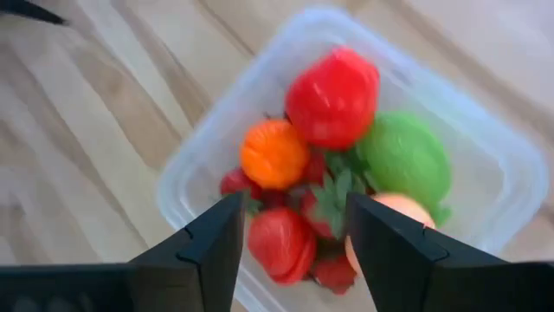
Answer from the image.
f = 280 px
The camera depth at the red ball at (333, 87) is 16 centimetres.
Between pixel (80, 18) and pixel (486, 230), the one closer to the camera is pixel (486, 230).
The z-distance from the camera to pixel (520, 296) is 4 centimetres.
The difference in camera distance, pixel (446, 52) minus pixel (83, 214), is -5 centimetres.
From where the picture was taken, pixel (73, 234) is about 27 centimetres away.
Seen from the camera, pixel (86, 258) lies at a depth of 26 centimetres.
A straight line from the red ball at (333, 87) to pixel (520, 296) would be 14 centimetres long.
